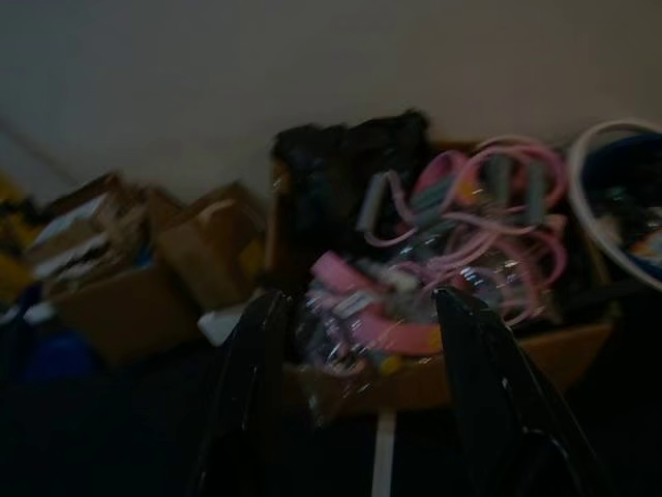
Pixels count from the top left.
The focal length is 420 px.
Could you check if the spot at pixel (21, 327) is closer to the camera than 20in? no
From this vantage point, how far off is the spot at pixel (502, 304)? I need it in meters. 0.573m
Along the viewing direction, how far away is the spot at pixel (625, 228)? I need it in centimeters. 69.1cm
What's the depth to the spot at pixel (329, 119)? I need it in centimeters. 78.4cm
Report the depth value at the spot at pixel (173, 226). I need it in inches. 33.5in
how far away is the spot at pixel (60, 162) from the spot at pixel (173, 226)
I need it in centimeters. 37.7cm
